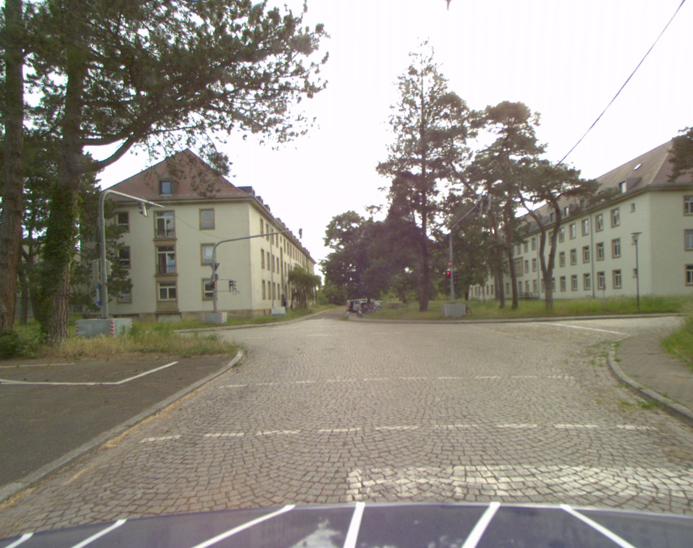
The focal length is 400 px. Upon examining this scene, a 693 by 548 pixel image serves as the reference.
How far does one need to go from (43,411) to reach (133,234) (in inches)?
1496

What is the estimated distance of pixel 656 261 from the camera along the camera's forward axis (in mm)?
38910

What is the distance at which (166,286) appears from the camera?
132ft

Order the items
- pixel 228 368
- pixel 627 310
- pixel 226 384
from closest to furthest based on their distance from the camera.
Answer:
pixel 226 384 < pixel 228 368 < pixel 627 310

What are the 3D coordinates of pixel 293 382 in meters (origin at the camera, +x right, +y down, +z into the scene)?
(-1.11, 2.30, 8.31)

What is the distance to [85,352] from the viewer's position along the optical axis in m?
12.6

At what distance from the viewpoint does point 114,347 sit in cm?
1298

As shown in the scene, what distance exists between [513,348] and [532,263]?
60207mm

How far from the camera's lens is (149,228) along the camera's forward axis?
40.5 metres

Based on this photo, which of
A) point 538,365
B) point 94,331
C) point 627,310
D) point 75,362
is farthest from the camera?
point 627,310

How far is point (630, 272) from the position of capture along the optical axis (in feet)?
139

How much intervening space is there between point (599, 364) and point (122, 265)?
3988 centimetres

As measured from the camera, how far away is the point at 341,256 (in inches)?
1831

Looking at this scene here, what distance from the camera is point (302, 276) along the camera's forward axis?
194ft

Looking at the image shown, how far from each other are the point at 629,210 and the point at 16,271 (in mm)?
51038

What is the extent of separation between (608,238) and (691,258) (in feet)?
28.4

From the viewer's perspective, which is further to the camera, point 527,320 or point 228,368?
point 527,320

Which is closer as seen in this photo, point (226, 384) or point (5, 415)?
point (5, 415)

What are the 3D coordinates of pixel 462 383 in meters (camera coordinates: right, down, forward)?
(2.26, 2.11, 7.47)

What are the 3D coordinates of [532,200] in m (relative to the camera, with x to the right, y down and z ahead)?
(12.30, -4.74, 26.20)

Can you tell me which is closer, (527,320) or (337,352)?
(337,352)

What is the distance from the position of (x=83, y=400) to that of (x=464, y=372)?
24.6 ft

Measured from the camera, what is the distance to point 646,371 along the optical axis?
311 inches
